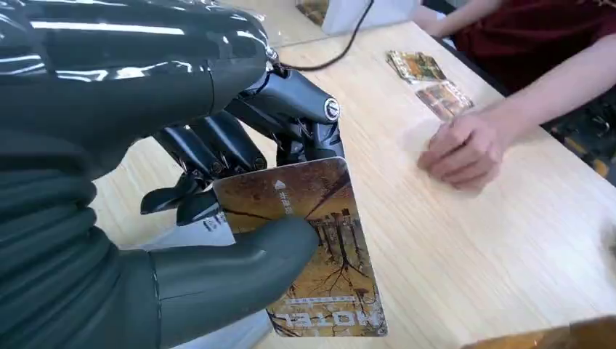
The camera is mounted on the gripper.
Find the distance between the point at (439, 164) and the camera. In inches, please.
Close to 11.0 in.
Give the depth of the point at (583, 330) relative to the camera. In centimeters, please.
It's about 14.4 cm away.
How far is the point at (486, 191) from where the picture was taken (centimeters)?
30.0 cm from the camera.
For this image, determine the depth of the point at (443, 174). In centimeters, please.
28.2 cm.
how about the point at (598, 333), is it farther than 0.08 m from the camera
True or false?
true
